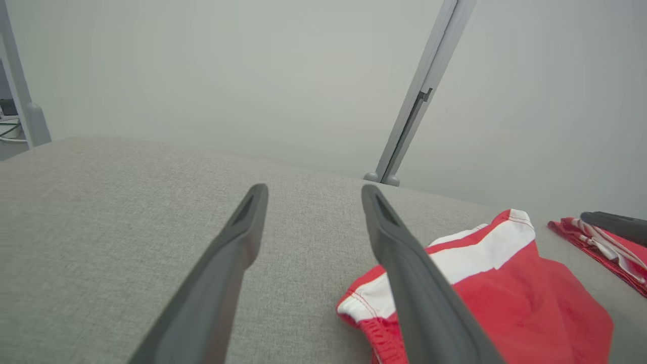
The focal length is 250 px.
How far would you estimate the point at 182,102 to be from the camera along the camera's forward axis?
2.074 feet

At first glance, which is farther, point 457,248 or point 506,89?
point 506,89

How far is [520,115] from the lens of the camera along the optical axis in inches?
25.16

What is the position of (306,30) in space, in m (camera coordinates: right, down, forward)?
(-0.036, -0.324, 0.548)

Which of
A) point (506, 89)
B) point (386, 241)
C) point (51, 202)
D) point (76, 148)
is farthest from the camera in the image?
point (506, 89)

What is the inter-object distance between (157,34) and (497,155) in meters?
0.930

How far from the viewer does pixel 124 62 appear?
583 millimetres

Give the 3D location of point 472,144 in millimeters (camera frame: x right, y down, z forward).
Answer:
(422, -84, 685)

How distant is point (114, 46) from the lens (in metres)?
0.566

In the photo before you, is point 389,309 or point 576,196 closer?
point 389,309

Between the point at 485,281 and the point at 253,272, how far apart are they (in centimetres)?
22.4

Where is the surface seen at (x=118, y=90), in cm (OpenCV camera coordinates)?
(-52.4, -21.6, 61.8)

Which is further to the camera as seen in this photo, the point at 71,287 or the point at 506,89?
the point at 506,89

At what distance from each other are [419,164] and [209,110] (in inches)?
23.59

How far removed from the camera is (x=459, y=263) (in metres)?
0.261

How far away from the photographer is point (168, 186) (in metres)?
0.295

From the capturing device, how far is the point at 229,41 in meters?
0.560

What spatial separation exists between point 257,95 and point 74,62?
462mm

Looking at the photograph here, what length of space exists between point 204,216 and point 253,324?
128 mm

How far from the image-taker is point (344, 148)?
2.269ft

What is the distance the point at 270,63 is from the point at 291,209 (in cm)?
42.4

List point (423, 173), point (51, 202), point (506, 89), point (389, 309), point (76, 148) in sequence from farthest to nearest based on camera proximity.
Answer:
point (423, 173), point (506, 89), point (76, 148), point (51, 202), point (389, 309)

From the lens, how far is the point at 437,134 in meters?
0.674
